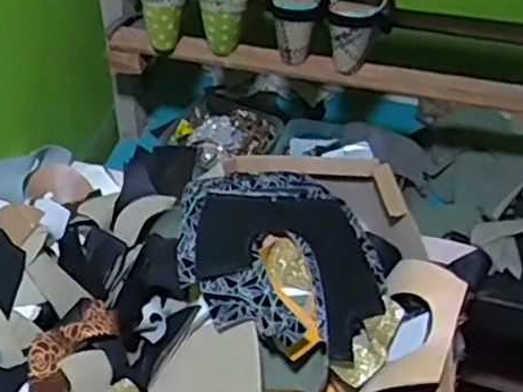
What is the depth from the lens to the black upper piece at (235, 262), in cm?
73.7
